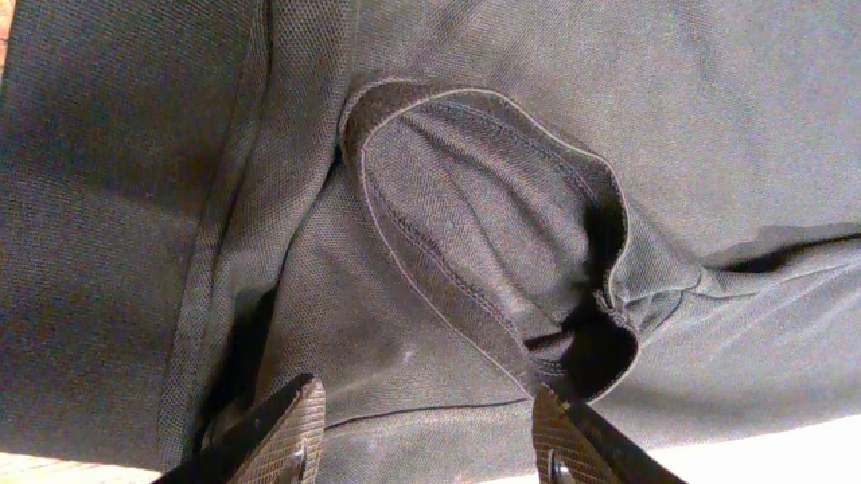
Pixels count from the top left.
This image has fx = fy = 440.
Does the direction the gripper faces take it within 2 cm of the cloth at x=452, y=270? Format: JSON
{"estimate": true}
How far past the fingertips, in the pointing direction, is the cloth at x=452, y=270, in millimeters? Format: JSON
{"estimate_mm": 59}
